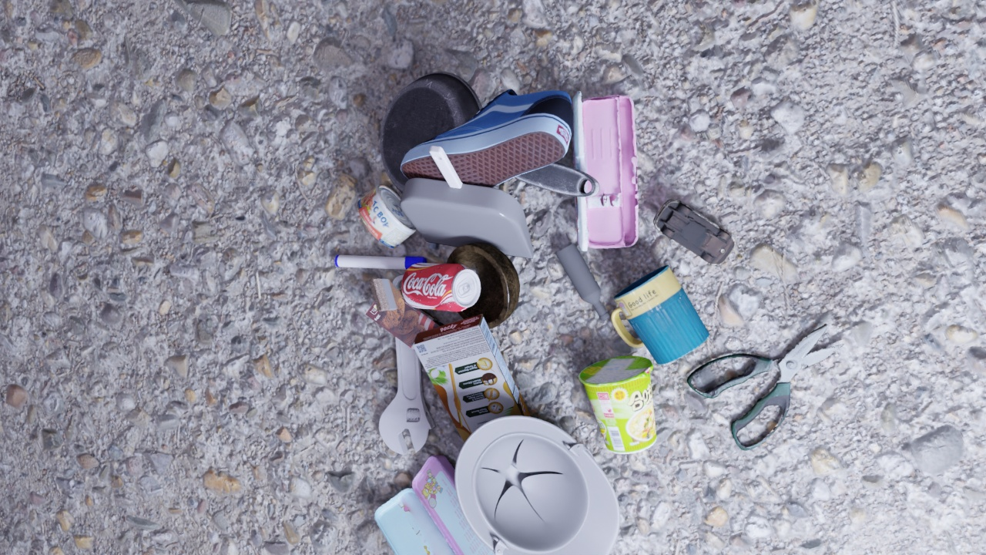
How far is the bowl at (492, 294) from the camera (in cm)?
98.8
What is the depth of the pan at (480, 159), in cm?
93.3
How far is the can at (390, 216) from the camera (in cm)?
101.0
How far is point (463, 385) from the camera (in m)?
0.982
